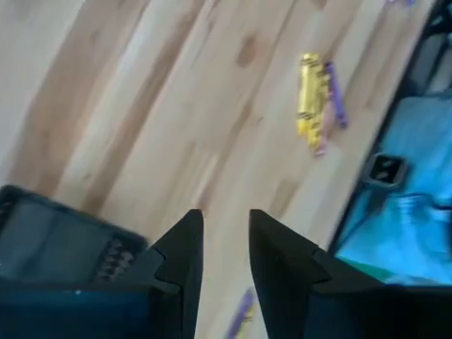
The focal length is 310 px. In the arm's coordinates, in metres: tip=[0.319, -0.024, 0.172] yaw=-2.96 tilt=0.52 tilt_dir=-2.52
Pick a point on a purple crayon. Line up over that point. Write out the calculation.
Purple crayon: pixel (333, 84)
Going straight down, the gripper lands at: (117, 169)
Error right in the picture ~ 0.273 m
Error up in the picture ~ 0.090 m
Picture right, in the arm's axes = (cos(yaw), sin(yaw)) = (cos(-2.96), sin(-2.96)) = (-0.984, -0.181)
Picture up, in the arm's axes = (-sin(yaw), cos(yaw)) = (0.181, -0.984)
Move = error right * picture right + error up * picture up = 0.273 * (-0.984, -0.181) + 0.090 * (0.181, -0.984) = (-0.252, -0.138) m
Goal = tip + move = (0.319, -0.024) + (-0.252, -0.138) = (0.067, -0.162) m
Length of the move = sqrt((-0.252)**2 + (-0.138)**2) = 0.287 m
Lined up already (within 0.02 m)? 0.287 >= 0.02, so no
